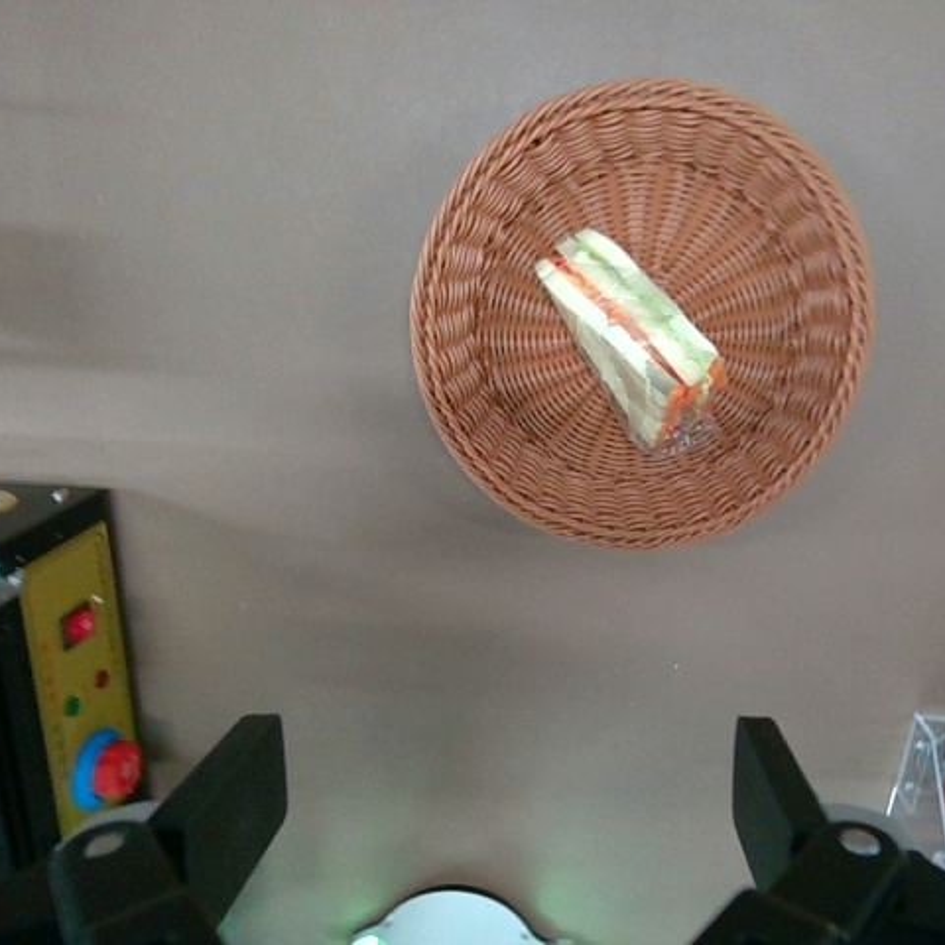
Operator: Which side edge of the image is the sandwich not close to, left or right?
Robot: Left.
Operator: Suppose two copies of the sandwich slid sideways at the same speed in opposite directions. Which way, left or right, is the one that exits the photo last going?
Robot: Left.
